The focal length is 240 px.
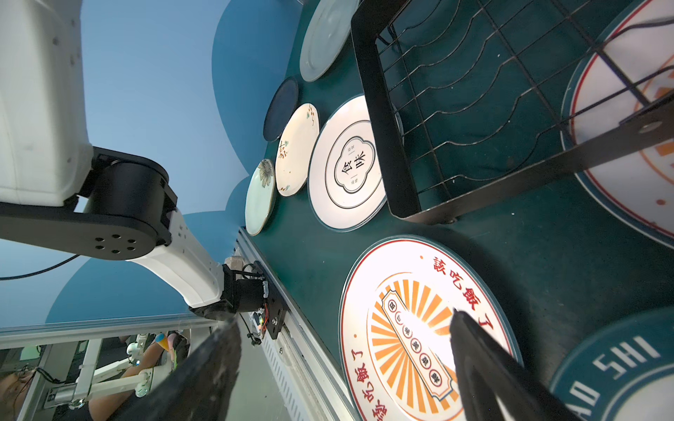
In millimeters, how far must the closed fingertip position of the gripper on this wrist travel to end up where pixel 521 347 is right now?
178

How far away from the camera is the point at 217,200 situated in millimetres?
739

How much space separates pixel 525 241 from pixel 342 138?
0.950 feet

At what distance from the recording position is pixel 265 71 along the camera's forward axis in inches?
28.96

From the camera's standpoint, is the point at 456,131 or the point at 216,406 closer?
the point at 216,406

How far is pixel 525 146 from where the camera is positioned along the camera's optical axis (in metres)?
0.203

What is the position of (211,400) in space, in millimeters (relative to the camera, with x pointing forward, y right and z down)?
(81, -44, 67)

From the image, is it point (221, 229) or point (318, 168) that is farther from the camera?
point (221, 229)

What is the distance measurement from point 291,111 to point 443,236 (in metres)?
0.494

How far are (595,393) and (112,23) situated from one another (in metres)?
0.915

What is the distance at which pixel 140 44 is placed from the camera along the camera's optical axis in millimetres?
573

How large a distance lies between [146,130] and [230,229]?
34.2 cm

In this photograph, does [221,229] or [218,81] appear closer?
[218,81]

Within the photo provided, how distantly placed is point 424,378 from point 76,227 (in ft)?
1.095

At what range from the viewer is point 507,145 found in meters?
0.214

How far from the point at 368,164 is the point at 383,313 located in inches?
7.37

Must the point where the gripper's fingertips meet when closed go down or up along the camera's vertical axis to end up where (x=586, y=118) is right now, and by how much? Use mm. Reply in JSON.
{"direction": "up", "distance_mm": 100}

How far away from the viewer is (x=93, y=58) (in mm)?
534

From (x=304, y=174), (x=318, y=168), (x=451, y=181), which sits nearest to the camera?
(x=451, y=181)

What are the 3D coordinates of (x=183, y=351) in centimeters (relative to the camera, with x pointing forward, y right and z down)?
(76.4, -50.2, 48.1)

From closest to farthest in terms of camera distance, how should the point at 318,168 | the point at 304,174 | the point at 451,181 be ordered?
the point at 451,181
the point at 318,168
the point at 304,174

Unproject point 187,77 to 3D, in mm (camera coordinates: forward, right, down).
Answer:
(636, -408, -289)

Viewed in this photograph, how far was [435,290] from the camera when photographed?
0.775 ft

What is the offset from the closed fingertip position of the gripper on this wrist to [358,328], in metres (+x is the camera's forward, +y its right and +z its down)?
(0.206, 0.026, 0.111)

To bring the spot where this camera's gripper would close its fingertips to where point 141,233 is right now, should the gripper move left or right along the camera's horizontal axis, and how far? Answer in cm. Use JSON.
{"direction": "left", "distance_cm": 18.6}

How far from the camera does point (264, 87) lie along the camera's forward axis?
29.26 inches

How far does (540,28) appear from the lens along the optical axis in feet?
0.684
